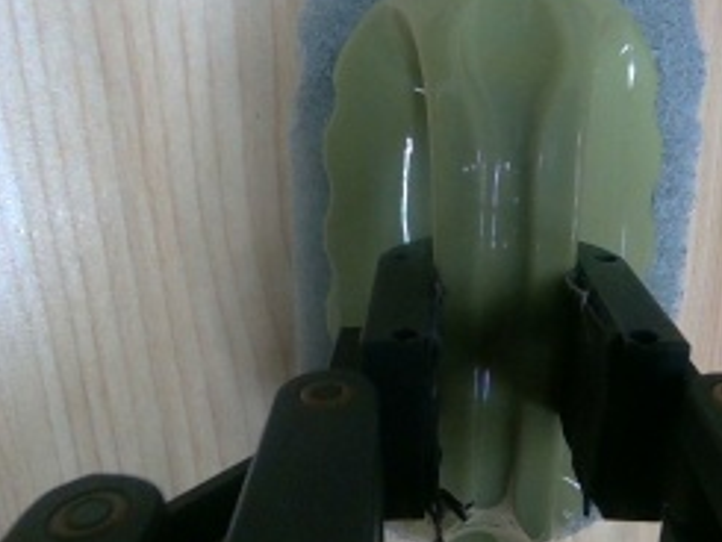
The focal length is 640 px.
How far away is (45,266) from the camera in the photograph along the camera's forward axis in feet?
0.488

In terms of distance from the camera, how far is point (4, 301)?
0.148 meters

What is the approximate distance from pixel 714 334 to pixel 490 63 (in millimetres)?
193

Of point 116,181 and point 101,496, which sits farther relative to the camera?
point 116,181

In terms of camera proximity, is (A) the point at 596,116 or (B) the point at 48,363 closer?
(A) the point at 596,116

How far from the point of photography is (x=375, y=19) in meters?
0.097

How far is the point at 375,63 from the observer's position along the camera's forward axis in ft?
0.323

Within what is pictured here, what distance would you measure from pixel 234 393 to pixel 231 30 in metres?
0.090

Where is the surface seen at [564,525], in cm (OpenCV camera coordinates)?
(3.4, 4.2, 10.3)

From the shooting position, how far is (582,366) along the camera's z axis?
0.085 metres

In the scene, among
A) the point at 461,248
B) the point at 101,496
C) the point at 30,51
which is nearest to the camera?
the point at 101,496

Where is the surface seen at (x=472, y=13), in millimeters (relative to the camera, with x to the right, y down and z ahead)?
(16, -37, 90)

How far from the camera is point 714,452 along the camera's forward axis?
0.061m

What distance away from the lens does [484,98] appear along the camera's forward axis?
90 millimetres

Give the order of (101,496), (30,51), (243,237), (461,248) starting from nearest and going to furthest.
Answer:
(101,496) < (461,248) < (30,51) < (243,237)

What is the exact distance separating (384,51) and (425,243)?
0.030 metres

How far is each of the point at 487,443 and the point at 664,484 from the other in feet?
0.094

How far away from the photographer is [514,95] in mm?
90

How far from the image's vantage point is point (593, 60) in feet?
0.303

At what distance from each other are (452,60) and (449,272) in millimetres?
31

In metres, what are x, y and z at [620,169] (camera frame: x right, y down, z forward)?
(0.045, -0.018, 0.106)

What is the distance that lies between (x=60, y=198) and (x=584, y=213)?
110mm

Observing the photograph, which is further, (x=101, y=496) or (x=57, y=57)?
(x=57, y=57)
